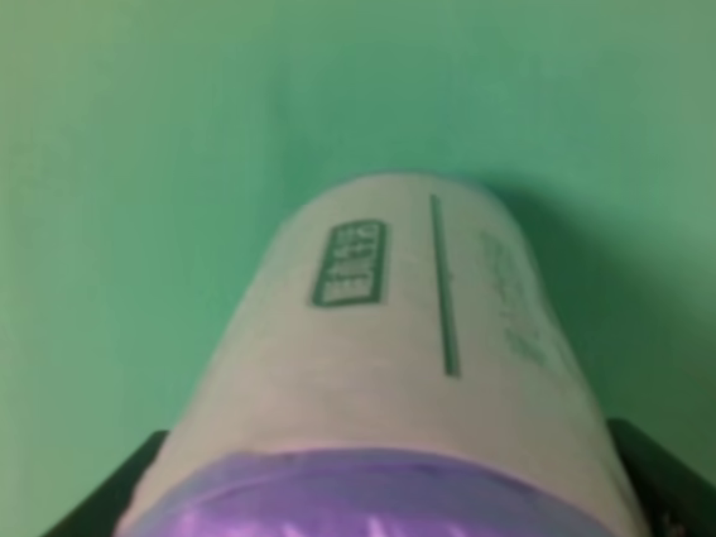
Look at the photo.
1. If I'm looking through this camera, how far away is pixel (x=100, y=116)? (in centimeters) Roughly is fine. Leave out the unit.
21
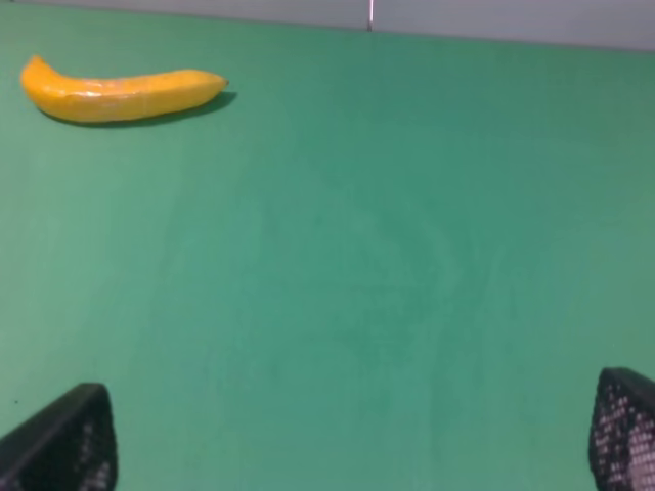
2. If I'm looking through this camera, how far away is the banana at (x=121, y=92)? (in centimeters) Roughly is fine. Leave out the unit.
54
